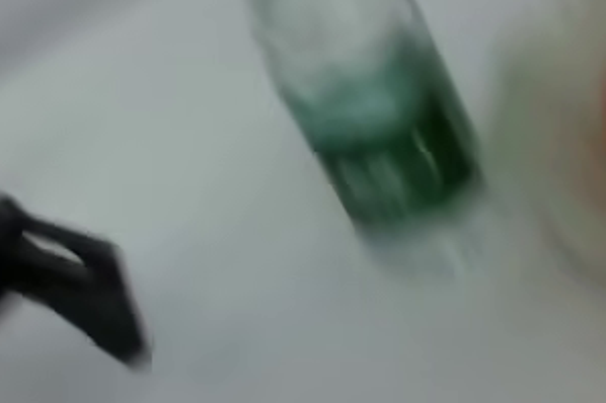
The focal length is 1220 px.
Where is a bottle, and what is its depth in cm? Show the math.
Pixel: (373, 100)
Opposite edges: (270, 79), (415, 0)
Size in pixels = sqrt((415 - 270)^2 + (79 - 0)^2) = 165 px
True size ≈ 6.0 cm
Depth = focal length * true size / size in pixels = 1220 * 6.0 / 165 = 44.4 cm
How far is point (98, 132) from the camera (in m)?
0.702
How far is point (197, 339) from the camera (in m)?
0.515
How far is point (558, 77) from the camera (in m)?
0.489
